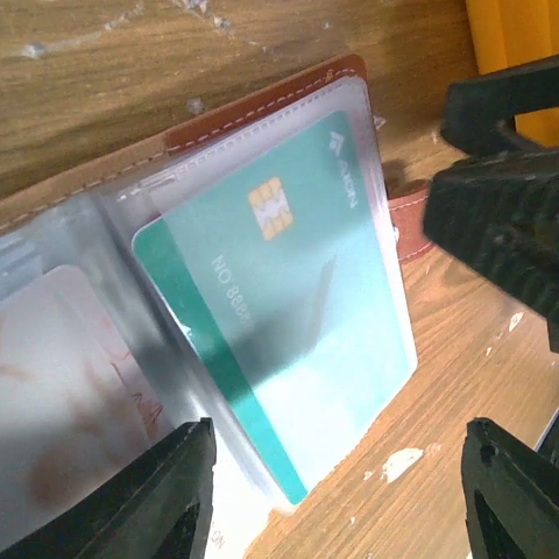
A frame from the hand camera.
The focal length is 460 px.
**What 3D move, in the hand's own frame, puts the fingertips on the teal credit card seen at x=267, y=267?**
Left 1.4 centimeters / up 3.5 centimeters / forward 1.3 centimeters.

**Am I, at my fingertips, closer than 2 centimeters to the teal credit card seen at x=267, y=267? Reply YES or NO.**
NO.

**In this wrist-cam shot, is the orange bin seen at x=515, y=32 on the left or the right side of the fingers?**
Right.

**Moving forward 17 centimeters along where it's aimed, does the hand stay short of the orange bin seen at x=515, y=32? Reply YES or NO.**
NO.

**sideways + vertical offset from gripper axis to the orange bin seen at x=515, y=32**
Right 5.1 centimeters / up 8.1 centimeters.

